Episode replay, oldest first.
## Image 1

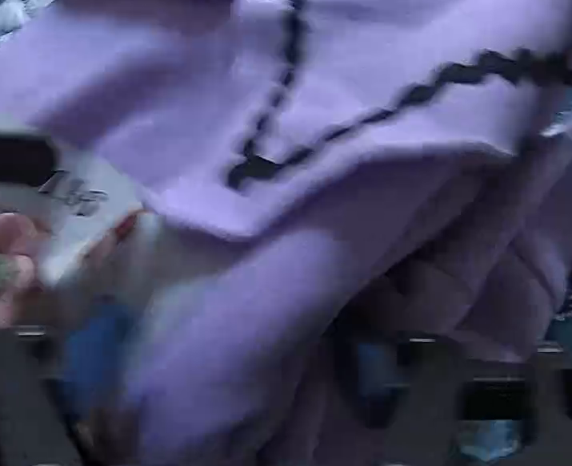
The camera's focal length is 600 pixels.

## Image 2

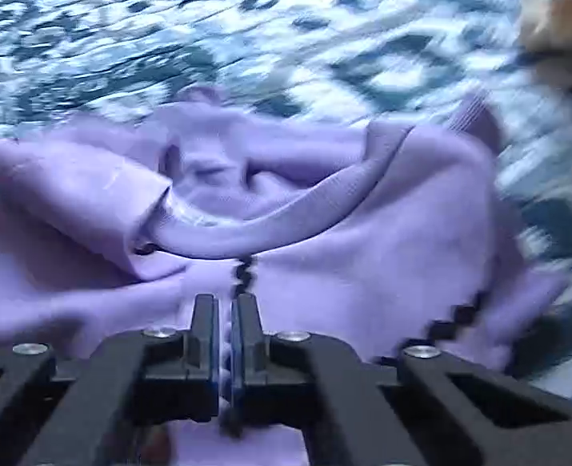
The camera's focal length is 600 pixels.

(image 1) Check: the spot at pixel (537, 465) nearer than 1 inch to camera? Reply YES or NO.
NO
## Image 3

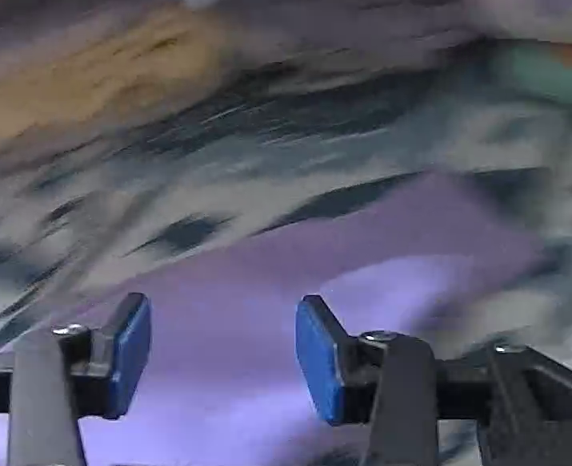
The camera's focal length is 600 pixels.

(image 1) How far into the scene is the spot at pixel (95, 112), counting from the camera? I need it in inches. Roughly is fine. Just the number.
8
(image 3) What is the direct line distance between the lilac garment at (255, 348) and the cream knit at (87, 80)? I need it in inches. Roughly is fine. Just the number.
8
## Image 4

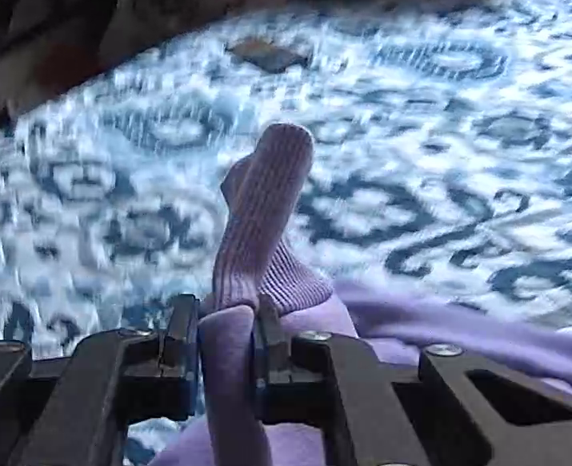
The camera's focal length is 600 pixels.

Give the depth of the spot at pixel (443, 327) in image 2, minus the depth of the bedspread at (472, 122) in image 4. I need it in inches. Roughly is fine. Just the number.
-20
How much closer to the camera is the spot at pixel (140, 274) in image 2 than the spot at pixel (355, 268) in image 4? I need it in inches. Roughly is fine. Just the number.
12
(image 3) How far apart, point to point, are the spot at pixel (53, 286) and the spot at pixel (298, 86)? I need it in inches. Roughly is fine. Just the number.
7
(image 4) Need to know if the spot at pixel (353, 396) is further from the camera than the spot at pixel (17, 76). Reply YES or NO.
NO
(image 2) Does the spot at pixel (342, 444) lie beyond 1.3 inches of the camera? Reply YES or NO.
YES
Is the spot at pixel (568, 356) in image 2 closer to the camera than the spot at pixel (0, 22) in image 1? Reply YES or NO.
YES
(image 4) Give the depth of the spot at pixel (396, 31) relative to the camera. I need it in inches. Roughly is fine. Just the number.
38
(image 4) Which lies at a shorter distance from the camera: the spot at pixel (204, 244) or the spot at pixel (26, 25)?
spot at pixel (204, 244)
